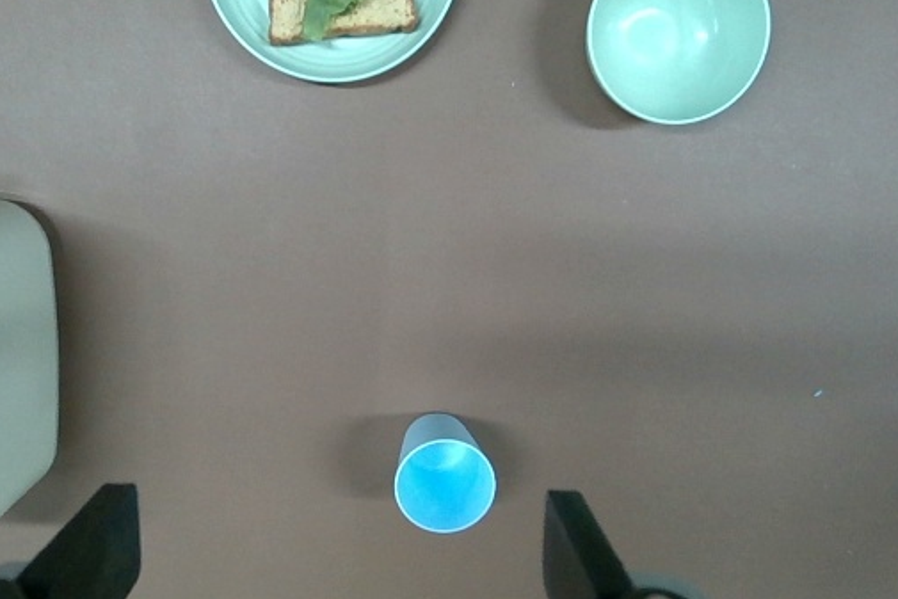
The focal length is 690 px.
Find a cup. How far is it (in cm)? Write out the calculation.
Location: (445, 477)
Edges: (445, 415), (445, 532)
Span in pixels = 532 - 415 = 117 px
Real span ≈ 9.6 cm
Distance = focal length × real span / span in pixels = 690 × 9.6 / 117 = 56.6 cm
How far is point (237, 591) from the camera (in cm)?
62.7
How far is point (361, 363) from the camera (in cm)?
59.6
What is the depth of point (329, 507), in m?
0.616
